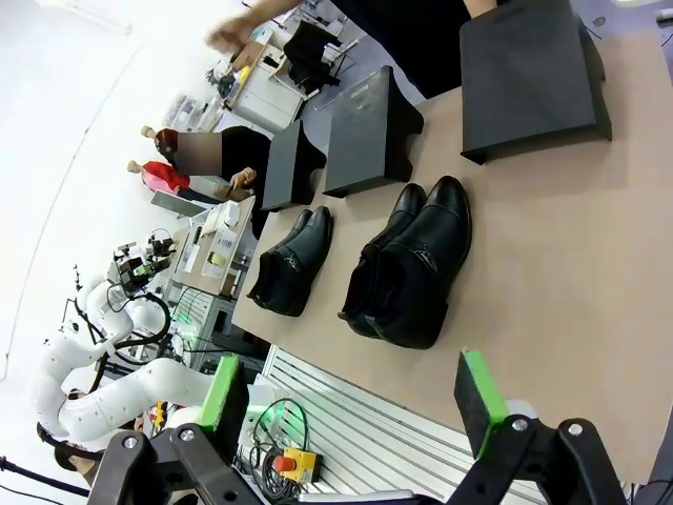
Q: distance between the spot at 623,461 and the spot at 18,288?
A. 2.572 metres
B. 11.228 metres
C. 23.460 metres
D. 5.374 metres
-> D
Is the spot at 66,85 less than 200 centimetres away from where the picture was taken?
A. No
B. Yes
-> A
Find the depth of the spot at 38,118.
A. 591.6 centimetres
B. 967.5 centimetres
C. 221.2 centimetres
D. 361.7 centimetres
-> D
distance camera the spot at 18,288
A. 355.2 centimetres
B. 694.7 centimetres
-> A
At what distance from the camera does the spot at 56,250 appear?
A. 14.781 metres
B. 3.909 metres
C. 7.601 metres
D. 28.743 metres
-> B
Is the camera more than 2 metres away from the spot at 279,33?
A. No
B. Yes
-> B
